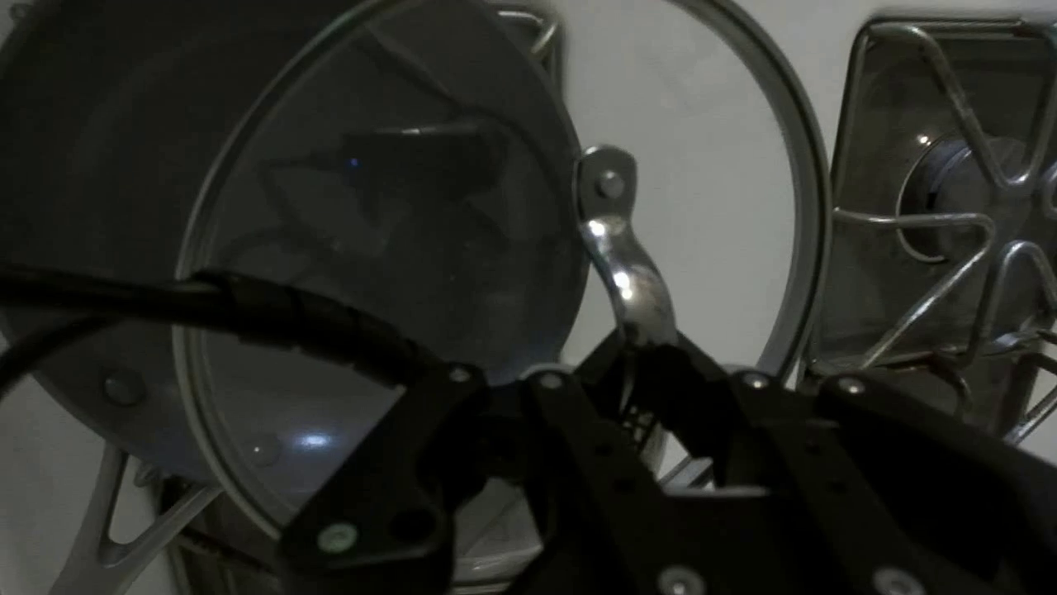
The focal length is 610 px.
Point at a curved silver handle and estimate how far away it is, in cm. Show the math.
Pixel: (607, 172)
Opposite edges: (595, 147), (647, 346)
Apparent size = sqrt((647 - 595)^2 + (346 - 147)^2) = 206 px
Real size ≈ 5.2 cm
Distance from the camera = focal length * real size / apparent size = 610 * 5.2 / 206 = 15.4 cm
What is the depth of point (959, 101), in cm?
36.9
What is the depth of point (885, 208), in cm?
38.9
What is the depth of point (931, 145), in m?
0.382
